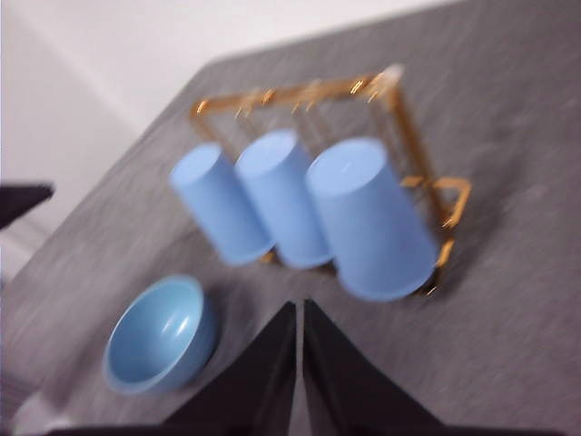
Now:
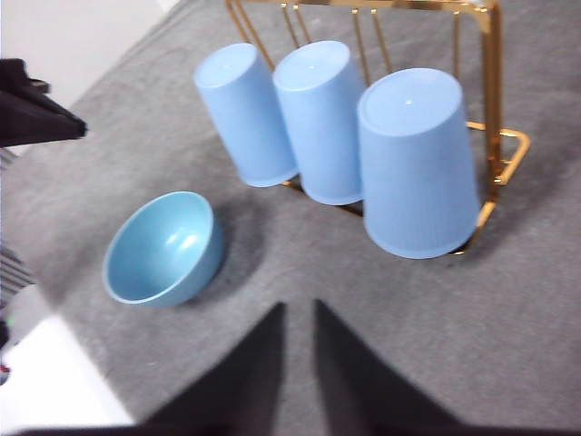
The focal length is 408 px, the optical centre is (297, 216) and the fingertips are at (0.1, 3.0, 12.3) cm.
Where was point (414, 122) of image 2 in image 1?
[353, 180]
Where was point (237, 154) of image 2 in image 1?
[217, 237]
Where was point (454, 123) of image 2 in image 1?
[385, 176]
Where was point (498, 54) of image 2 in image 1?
[408, 123]
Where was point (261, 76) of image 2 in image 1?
[226, 169]
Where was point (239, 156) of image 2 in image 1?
[218, 239]
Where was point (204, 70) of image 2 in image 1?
[178, 171]
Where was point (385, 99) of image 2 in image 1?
[328, 167]
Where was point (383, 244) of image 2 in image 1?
[361, 291]
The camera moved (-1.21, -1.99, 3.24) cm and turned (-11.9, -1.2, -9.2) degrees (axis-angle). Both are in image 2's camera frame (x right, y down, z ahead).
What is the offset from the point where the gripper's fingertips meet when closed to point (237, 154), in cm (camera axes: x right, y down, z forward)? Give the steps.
Same point in image 1: (217, 237)
Lens distortion: small, but there's too little parallax to triangulate reliably
Depth by eye: about 36.8 cm
Right of the camera = (x - centre x) * depth / focal length = (237 - 297) * 36.8 / 408 = -5.4 cm
Down from the camera = (y - centre y) * depth / focal length = (154 - 216) * 36.8 / 408 = -5.6 cm
From the fingertips = (right, down, depth) - fingertips = (-5.4, -5.6, 36.8) - (0.1, 3.0, 12.3) = (-5.5, -8.6, 24.5) cm
Between the fingers? no
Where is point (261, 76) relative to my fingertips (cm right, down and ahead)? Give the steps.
Same point in image 1: (226, 169)
Lens distortion: small, but there's too little parallax to triangulate reliably
Depth by eye: about 31.4 cm
Right of the camera = (x - centre x) * depth / focal length = (261 - 297) * 31.4 / 408 = -2.8 cm
Down from the camera = (y - centre y) * depth / focal length = (76 - 216) * 31.4 / 408 = -10.8 cm
From the fingertips = (right, down, depth) - fingertips = (-2.8, -10.8, 31.4) - (0.1, 3.0, 12.3) = (-2.9, -13.8, 19.1) cm
Between the fingers? no
